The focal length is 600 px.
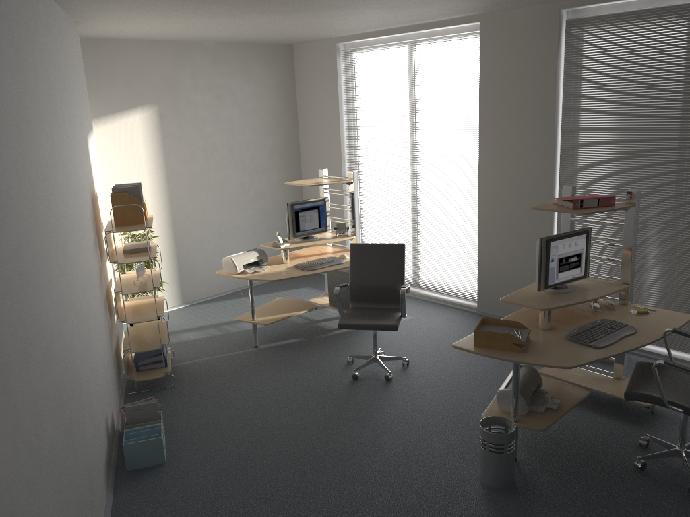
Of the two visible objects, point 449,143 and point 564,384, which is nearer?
point 564,384

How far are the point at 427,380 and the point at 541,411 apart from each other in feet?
4.18

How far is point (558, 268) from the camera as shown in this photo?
163 inches

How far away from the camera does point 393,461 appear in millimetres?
3849

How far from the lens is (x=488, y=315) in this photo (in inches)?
247

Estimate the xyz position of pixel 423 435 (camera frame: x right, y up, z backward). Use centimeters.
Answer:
(54, -122, -413)

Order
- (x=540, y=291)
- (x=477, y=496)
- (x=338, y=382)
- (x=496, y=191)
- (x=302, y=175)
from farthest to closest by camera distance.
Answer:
(x=302, y=175) > (x=496, y=191) > (x=338, y=382) > (x=540, y=291) > (x=477, y=496)

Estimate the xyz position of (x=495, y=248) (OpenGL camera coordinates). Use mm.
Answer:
(1528, 99, -6064)

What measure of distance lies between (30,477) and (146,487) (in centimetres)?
178

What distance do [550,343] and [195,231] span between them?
15.1 feet

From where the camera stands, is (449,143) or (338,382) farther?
(449,143)

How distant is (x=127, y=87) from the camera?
20.5ft

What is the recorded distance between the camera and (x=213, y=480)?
12.3 ft

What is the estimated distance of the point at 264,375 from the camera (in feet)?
17.0

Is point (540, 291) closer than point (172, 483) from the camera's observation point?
No

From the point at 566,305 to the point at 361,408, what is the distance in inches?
65.9

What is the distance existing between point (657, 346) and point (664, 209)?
123 cm

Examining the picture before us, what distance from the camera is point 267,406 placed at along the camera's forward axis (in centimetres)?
463

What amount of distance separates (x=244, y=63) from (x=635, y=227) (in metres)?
4.89

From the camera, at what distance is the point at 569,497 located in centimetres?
343

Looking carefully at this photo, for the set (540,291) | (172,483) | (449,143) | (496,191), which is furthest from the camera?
(449,143)

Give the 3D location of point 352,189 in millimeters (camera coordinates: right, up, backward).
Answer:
(73, 712, -6158)

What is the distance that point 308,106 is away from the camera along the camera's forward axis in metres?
7.65
